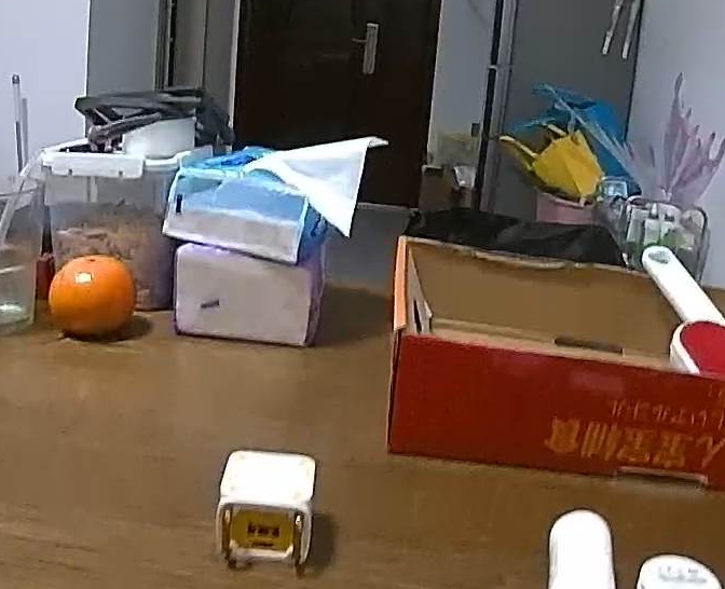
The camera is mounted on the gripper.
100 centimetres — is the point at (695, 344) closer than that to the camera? Yes
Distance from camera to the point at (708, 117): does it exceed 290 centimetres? No
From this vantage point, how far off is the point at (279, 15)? Roughly 470 centimetres
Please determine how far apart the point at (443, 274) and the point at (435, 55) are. Roughly 436 centimetres
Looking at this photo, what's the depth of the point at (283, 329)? Roughly 58 centimetres
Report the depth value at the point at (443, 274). Roughly 64 centimetres
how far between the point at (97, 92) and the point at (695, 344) Roughly 269 centimetres
